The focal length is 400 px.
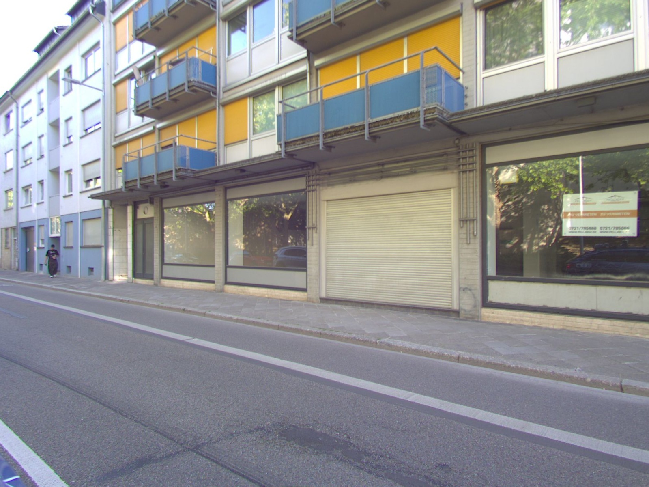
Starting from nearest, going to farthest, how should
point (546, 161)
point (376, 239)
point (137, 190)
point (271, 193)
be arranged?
point (546, 161), point (376, 239), point (271, 193), point (137, 190)

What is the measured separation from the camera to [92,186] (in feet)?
64.3

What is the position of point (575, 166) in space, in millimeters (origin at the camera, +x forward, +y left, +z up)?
(8168, -4852, 1453)

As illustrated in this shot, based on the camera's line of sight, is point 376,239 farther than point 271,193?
No

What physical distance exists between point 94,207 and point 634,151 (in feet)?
66.5

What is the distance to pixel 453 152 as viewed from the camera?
834 centimetres

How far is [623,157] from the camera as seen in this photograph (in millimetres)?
7281

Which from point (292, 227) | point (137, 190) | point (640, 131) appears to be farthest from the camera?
point (292, 227)

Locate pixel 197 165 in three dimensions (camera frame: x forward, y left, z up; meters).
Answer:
(12.47, 4.00, 2.37)

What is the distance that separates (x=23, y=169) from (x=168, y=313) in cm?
2464

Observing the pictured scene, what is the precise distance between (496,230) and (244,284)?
7.27 m

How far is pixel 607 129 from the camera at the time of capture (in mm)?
6873

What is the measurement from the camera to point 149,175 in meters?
13.1

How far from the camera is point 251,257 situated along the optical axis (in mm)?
19158

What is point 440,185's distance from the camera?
28.1ft

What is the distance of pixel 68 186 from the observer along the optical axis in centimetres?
2194

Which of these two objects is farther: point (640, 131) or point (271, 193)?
point (271, 193)

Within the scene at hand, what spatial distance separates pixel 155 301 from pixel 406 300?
24.0 feet

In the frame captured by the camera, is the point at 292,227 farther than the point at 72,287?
Yes

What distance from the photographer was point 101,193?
18.6 meters

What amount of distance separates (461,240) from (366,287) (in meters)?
2.47

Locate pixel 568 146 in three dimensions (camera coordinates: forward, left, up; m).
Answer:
(7.22, -4.18, 1.62)

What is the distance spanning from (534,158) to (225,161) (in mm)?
8956
